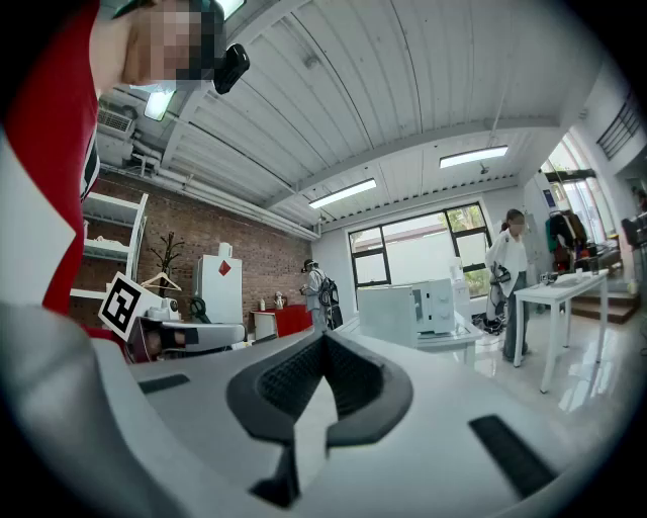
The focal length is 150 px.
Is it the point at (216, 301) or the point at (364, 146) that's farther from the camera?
the point at (364, 146)
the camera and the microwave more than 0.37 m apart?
yep
